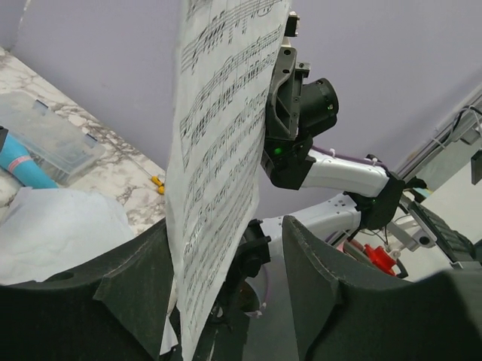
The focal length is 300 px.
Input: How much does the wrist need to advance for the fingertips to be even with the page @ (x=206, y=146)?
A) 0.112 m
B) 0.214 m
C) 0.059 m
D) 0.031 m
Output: D) 0.031 m
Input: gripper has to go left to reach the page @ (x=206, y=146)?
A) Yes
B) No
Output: A) Yes
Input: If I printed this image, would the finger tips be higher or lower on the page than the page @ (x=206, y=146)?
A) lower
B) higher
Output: A) lower
